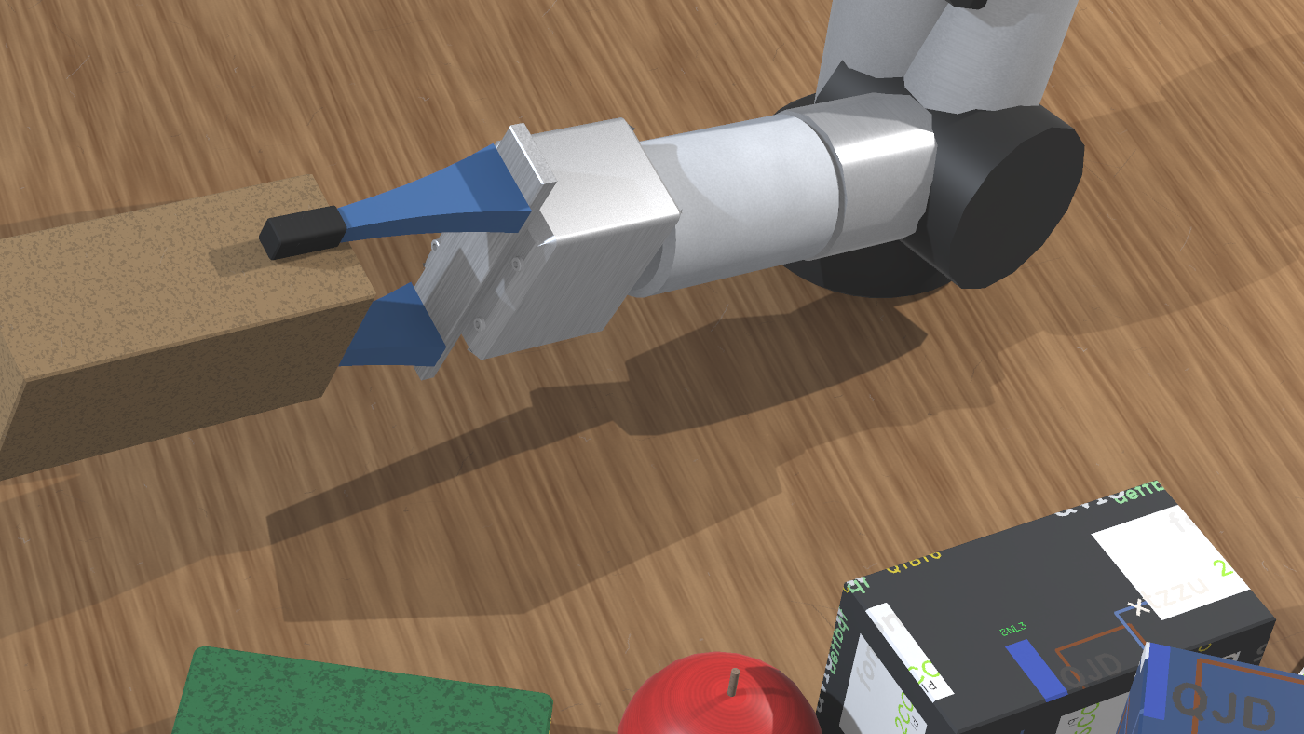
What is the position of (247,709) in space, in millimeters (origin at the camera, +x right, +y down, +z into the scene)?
(-122, 103, 874)

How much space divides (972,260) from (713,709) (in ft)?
0.810

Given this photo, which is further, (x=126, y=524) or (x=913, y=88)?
(x=913, y=88)

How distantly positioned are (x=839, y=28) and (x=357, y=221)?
0.243 m

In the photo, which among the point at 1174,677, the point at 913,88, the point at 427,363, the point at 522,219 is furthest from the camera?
the point at 913,88

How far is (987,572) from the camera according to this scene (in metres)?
0.881

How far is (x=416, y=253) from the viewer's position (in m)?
1.078

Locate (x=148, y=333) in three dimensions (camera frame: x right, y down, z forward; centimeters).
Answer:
(-14.4, -1.0, 83.1)

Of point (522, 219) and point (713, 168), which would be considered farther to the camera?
point (713, 168)

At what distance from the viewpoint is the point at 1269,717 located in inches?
28.22

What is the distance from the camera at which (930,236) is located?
3.364 feet

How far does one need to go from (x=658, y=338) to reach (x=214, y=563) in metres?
0.194

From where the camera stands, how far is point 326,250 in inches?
34.34

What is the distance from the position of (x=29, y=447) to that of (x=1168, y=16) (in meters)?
0.590

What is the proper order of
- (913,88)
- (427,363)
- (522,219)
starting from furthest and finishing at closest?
(913,88)
(427,363)
(522,219)

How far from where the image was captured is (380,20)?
1180mm

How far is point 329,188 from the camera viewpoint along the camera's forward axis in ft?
3.608

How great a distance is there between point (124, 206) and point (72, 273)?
0.251 m

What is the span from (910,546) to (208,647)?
24.9cm

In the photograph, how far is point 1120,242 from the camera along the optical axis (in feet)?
3.694

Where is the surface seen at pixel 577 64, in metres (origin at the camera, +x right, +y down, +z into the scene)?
(-0.030, -0.122, 1.172)

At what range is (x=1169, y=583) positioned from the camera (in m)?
0.886

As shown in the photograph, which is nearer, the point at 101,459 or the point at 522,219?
the point at 522,219
